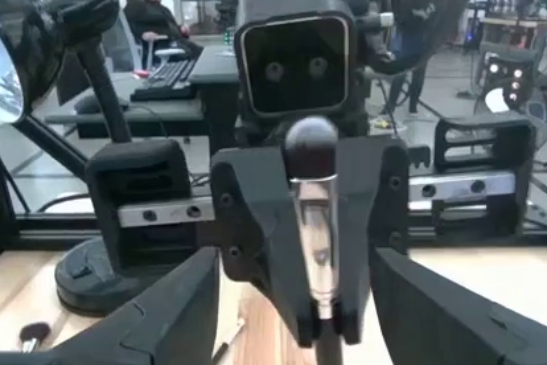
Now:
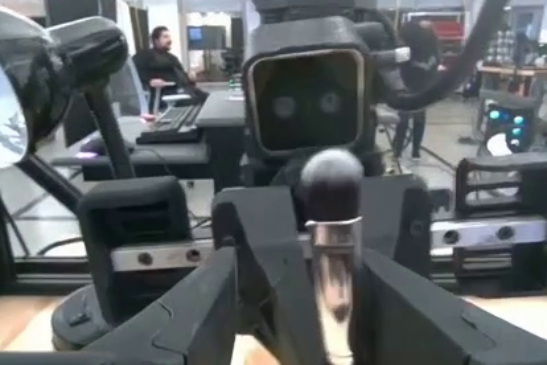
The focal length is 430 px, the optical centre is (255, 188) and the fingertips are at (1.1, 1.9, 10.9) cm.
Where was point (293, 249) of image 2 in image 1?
[284, 205]
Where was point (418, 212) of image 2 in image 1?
[396, 168]
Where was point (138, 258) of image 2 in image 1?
[143, 215]
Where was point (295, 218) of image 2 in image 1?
[285, 177]
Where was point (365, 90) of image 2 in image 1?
[350, 55]
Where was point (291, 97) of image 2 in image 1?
[281, 62]
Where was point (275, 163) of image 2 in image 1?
[267, 125]
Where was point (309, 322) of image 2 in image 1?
[297, 268]
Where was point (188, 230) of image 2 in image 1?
[188, 188]
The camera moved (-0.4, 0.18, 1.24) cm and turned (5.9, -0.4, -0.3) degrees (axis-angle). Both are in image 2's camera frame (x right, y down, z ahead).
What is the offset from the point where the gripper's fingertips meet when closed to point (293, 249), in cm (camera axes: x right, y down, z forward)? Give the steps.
In image 1: (284, 205)
Lens distortion: small
With the camera's turn undone = (284, 205) rotated by (-5.9, 0.4, 0.3) degrees = (287, 250)
Parallax in x = 287 - 293 = -6 px, too small to triangulate
Estimated depth ≈ 12.9 cm
Right of the camera = (x - centre x) * depth / focal length = (293 - 255) * 12.9 / 430 = 1.1 cm
Down from the camera = (y - centre y) * depth / focal length = (249 - 188) * 12.9 / 430 = 1.8 cm
From the fingertips = (right, down, depth) - fingertips = (1.1, 1.8, 12.9) - (1.1, 1.9, 10.9) = (0.0, -0.1, 2.0) cm
Would closing now pinch that exact spot? no
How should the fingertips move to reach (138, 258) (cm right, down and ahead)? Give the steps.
In image 1: (143, 215)
Lens distortion: small
With the camera's turn undone = (143, 215) rotated by (-5.9, 0.4, 0.3) degrees = (145, 259)
Parallax in x = 145 - 138 = 7 px, too small to triangulate
Estimated depth ≈ 16.6 cm
Right of the camera = (x - centre x) * depth / focal length = (138 - 255) * 16.6 / 430 = -4.5 cm
Down from the camera = (y - centre y) * depth / focal length = (258 - 188) * 16.6 / 430 = 2.7 cm
From the fingertips = (right, down, depth) - fingertips = (-4.5, 2.7, 16.6) - (1.1, 1.9, 10.9) = (-5.6, 0.8, 5.7) cm
Would closing now pinch that exact spot? no
